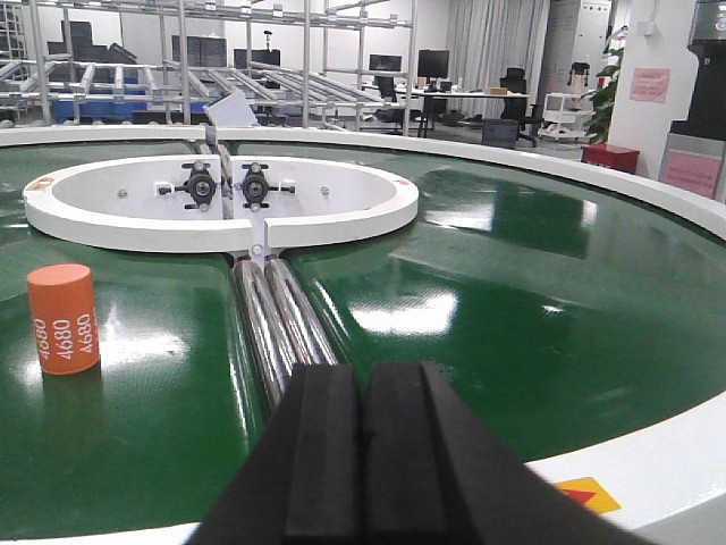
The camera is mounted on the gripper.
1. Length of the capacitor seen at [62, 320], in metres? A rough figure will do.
0.09 m
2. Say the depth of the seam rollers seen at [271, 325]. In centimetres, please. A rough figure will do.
54 cm
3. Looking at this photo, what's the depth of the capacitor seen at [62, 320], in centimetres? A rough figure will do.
43 cm
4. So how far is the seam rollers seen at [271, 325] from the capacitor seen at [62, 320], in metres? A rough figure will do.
0.18 m
